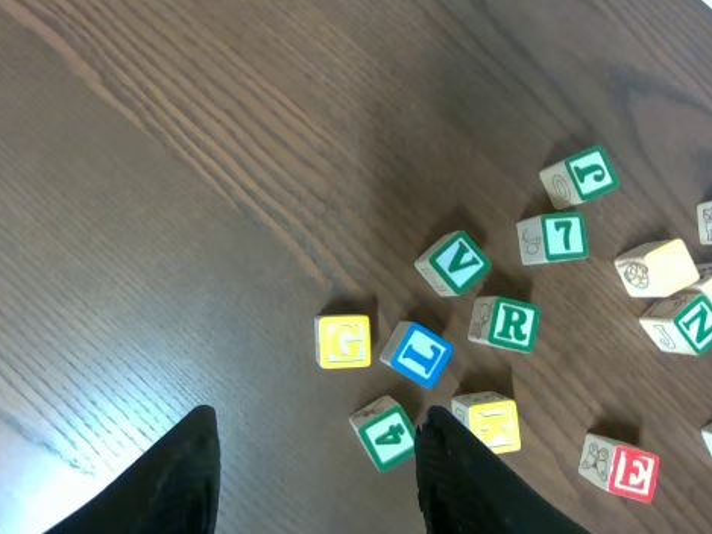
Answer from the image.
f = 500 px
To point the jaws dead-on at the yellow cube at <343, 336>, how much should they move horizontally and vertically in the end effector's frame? Right by 1.7 cm, down by 9.6 cm
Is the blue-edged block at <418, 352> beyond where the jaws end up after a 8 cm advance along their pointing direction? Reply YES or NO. YES
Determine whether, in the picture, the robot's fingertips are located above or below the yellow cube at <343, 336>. Below
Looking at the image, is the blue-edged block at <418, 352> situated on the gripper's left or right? Right
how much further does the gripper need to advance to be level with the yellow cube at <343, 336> 17.2 cm
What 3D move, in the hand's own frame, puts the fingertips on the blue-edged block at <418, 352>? Right by 6.2 cm, down by 10.6 cm, forward by 17.0 cm
